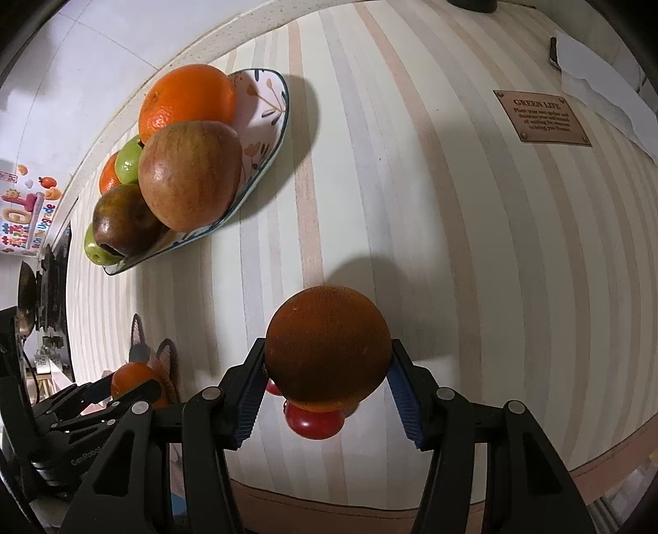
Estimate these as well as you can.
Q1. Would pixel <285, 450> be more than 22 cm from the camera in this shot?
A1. No.

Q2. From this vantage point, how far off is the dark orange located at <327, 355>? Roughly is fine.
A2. About 8 cm.

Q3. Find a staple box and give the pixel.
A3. I can't spot any staple box.

